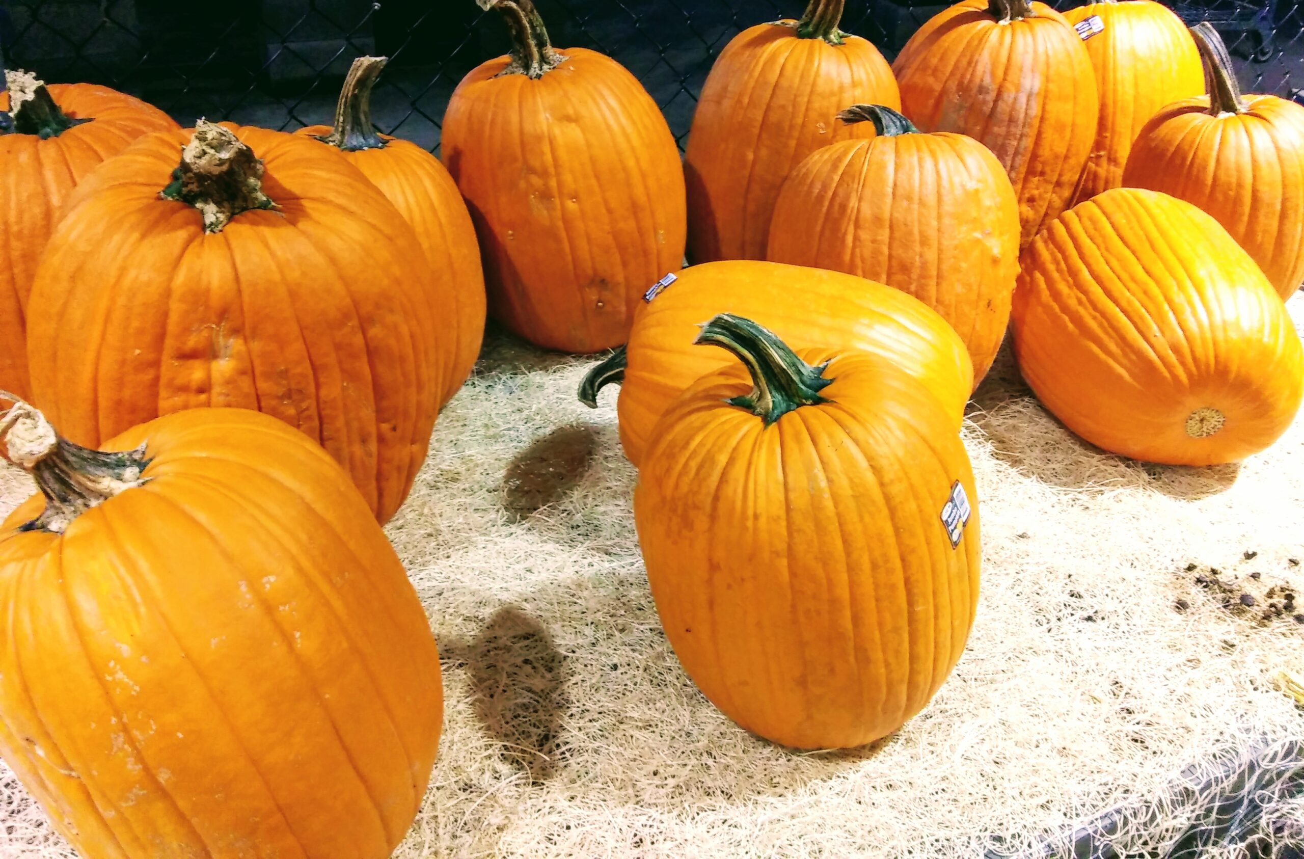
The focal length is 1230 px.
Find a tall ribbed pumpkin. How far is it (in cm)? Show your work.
Location: (810, 538)
Endpoints: (751, 323), (849, 746)
Apparent span = sqrt((849 - 751)^2 + (746 - 323)^2) = 434 px
Actual span ≈ 33.4 cm
Depth = focal length * actual span / apparent span = 1230 * 33.4 / 434 = 94.7 cm
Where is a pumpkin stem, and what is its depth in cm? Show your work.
Location: (766, 368)
Endpoints: (712, 320), (814, 404)
Apparent span = sqrt((814 - 712)^2 + (404 - 320)^2) = 132 px
Actual span ≈ 10.3 cm
Depth = focal length * actual span / apparent span = 1230 * 10.3 / 132 = 96.0 cm
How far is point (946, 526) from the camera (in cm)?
94.7
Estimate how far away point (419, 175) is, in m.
1.397
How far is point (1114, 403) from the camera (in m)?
1.369
